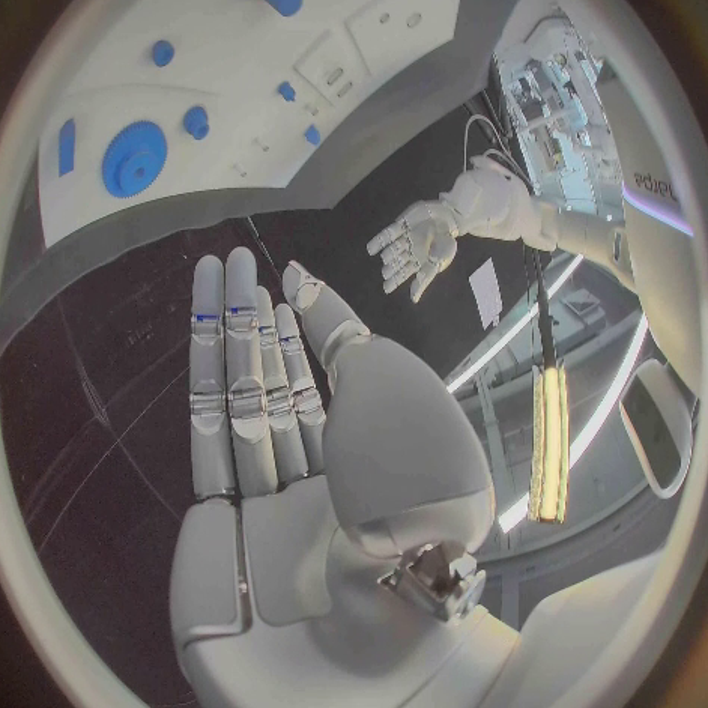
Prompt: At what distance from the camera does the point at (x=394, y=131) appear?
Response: About 0.42 m.

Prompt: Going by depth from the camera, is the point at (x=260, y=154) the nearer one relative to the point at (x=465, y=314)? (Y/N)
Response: Y

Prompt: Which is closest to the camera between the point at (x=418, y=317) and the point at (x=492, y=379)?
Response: The point at (x=418, y=317).

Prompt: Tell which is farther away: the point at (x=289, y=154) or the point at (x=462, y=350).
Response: It would be the point at (x=462, y=350).

